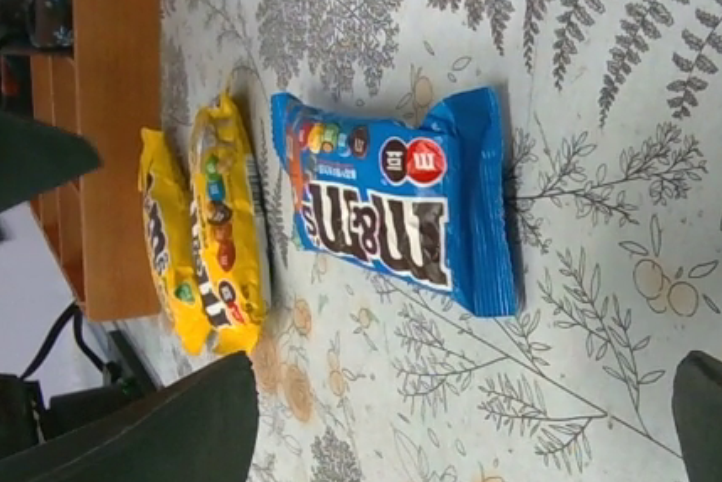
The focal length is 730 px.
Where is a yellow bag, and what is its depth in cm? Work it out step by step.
Position in the image: (160, 179)
Edges: (151, 130), (191, 354)
Size in the image = √((191 − 151)² + (354 − 130)²) = 228 px
Actual size ≈ 13.4 cm
Distance from the camera = focal length × actual size ÷ size in the image = 730 × 13.4 ÷ 228 = 42.9 cm
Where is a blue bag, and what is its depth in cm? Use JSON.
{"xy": [399, 208], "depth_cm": 21.6}
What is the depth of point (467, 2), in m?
0.21
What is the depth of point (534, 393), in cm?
21.2
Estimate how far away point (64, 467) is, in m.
0.09
